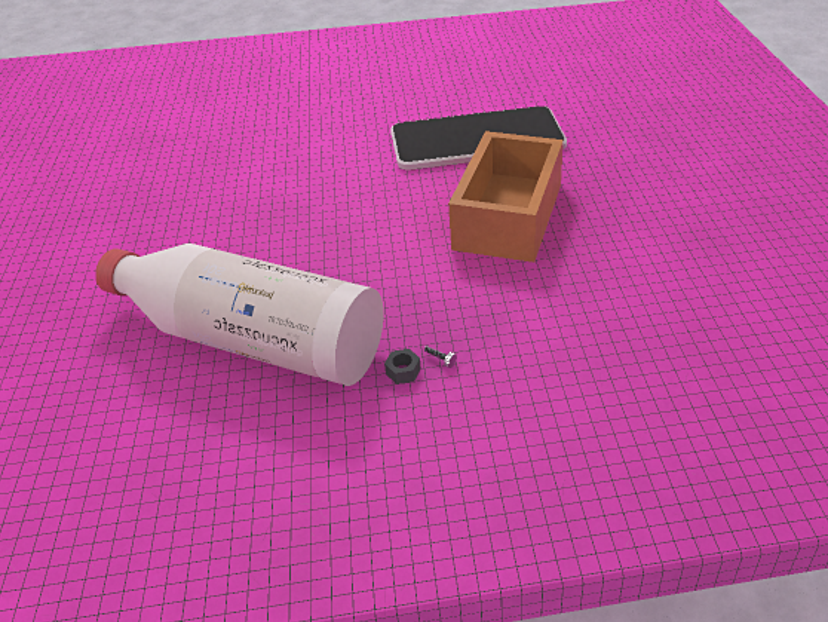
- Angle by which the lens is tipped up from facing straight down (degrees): 48
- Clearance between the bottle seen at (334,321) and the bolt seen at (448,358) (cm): 2.9
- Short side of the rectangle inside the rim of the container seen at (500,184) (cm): 4.8
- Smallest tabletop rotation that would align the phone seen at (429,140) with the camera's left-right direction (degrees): 7
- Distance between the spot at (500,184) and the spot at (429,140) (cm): 9.3
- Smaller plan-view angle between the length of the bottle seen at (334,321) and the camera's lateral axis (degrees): 25
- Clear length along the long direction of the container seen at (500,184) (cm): 8.8
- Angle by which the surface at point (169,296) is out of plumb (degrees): 37
